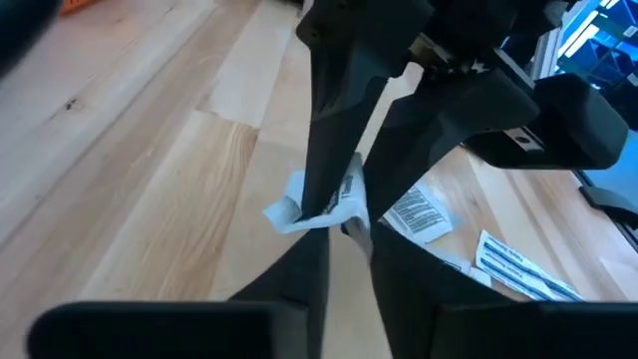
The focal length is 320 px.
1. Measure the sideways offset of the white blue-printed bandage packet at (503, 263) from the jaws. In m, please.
0.107 m right, approximately.
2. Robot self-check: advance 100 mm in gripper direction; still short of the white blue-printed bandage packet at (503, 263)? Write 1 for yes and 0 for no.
0
